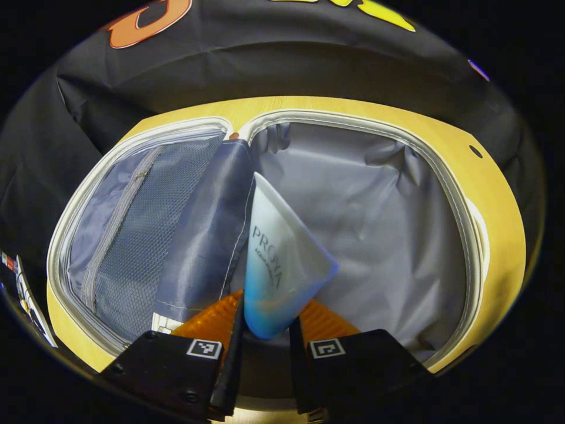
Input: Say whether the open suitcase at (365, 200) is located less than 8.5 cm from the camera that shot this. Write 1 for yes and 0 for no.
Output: 0
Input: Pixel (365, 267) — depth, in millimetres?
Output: Approx. 147 mm
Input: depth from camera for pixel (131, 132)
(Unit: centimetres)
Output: Approx. 34.3 cm
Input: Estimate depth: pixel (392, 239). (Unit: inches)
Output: Approx. 6.2 in
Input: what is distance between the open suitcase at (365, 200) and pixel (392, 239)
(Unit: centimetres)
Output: Approx. 5.4 cm
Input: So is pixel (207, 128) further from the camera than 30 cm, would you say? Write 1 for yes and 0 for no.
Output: 0
